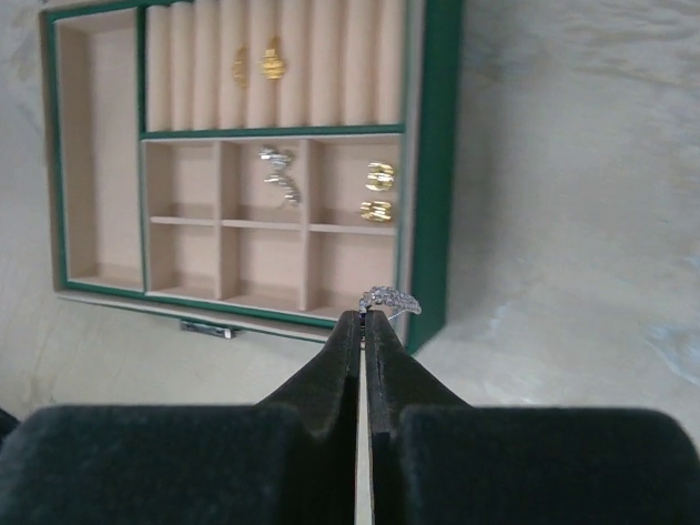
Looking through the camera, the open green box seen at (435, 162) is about 21.6 cm away.
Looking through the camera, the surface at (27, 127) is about 38.1 cm away.
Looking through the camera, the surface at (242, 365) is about 31.8 cm away.
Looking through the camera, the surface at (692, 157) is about 20.3 cm away.
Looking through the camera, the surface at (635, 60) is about 20.8 cm away.
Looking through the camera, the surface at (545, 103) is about 22.5 cm away.
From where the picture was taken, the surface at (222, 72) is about 23.3 cm away.
